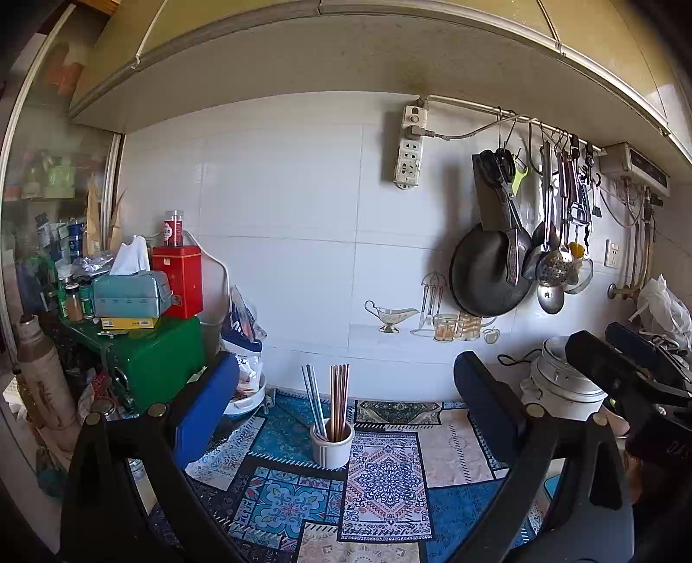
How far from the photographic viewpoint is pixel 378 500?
0.40 meters

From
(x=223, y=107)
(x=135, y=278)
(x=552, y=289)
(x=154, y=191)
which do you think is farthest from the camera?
(x=154, y=191)

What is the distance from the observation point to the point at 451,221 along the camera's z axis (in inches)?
23.35

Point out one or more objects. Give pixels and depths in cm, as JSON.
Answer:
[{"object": "patterned mat", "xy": [385, 481], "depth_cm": 44.9}, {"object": "lidded metal pot", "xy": [562, 381], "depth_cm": 42.3}, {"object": "dark pan", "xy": [489, 277], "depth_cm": 53.4}, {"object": "tissue box", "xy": [130, 295], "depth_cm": 48.0}, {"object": "red tin", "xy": [182, 277], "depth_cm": 60.2}, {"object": "green box", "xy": [160, 360], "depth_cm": 49.5}]

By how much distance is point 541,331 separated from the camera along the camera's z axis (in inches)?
24.13

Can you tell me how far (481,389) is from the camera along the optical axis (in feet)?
0.28

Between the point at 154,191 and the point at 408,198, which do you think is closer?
the point at 408,198

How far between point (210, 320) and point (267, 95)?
25.99 inches

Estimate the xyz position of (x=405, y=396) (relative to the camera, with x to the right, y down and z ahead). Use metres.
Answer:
(0.167, 0.332, 0.690)

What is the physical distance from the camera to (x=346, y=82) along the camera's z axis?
505mm

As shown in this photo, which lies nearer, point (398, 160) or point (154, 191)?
point (398, 160)

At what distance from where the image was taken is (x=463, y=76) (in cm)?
38.9

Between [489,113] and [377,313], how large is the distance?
58.5cm

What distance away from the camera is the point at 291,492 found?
0.40 m

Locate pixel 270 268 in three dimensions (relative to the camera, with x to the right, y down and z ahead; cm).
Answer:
(-19.3, -2.6, 66.2)

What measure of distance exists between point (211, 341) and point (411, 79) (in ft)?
2.85

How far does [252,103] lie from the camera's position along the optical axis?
583 millimetres

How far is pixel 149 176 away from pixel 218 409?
2.983 ft
